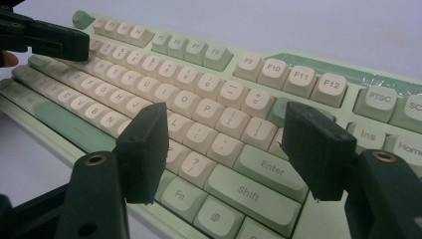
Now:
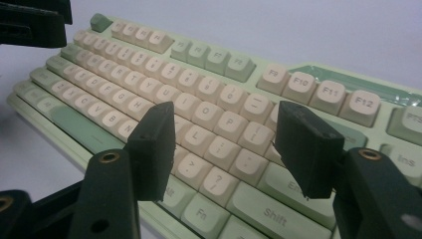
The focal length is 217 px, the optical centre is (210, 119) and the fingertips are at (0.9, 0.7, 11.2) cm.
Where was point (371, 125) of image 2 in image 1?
[339, 106]
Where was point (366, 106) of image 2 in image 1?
[334, 87]
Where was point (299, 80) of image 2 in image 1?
[272, 66]
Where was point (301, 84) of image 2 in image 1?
[274, 70]
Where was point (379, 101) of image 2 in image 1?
[346, 82]
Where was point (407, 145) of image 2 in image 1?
[370, 122]
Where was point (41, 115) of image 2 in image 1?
[23, 110]
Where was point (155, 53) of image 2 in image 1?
[137, 47]
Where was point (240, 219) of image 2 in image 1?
[216, 198]
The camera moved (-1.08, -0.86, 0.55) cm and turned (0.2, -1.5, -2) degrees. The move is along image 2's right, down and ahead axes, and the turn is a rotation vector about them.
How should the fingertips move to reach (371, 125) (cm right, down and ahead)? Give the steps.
Match in image 1: (339, 106)
Lens distortion: small
Corrected for the turn = (339, 106) rotated by (-0.2, 1.5, 2) degrees = (347, 111)
Parallax in x = 347 - 371 = -24 px
Pixels from centre = 347 - 210 = 137 px
Depth = (focal length × move right - pixels from centre × move ahead) / parallax = (217 × (-1.08) - 137 × 0.55) / (-24) = (-234.36 - 75.35) / (-24) = -309.71 / (-24) = 12.9 cm
Right of the camera = (x - centre x) × depth / focal length = (371 - 210) × 12.9 / 217 = 9.6 cm
Down from the camera = (y - centre y) × depth / focal length = (125 - 119) × 12.9 / 217 = 0.4 cm
From the fingertips = (right, down, depth) - fingertips = (9.6, 0.4, 12.9) - (0.9, 0.7, 11.2) = (8.7, -0.3, 1.7) cm
Between the fingers? no
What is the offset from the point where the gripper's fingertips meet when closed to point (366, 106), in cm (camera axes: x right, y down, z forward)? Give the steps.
Match in image 1: (334, 87)
Lens distortion: small
Corrected for the turn = (334, 87) rotated by (-0.2, 1.5, 2) degrees = (343, 92)
Parallax in x = 343 - 366 = -23 px
Pixels from centre = 343 - 210 = 133 px
Depth = (focal length × move right - pixels from centre × move ahead) / parallax = (217 × (-1.08) - 133 × 0.55) / (-23) = (-234.36 - 73.15) / (-23) = -307.51 / (-23) = 13.4 cm
Right of the camera = (x - centre x) × depth / focal length = (366 - 210) × 13.4 / 217 = 9.6 cm
Down from the camera = (y - centre y) × depth / focal length = (106 - 119) × 13.4 / 217 = -0.8 cm
From the fingertips = (right, down, depth) - fingertips = (9.6, -0.8, 13.4) - (0.9, 0.7, 11.2) = (8.7, -1.5, 2.2) cm
Between the fingers? no
